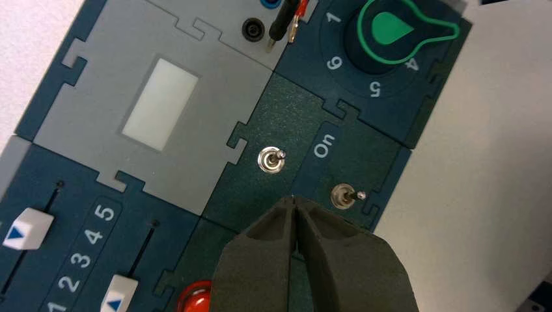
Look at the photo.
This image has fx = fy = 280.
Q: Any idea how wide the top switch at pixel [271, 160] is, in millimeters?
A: 17 mm
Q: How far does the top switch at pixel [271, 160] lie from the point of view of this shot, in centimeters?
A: 17.6 cm
